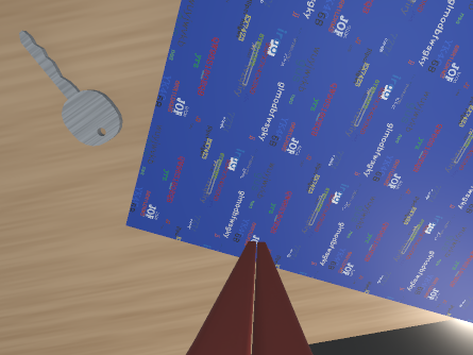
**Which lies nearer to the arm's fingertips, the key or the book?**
That would be the book.

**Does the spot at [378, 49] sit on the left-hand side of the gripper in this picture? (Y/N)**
N

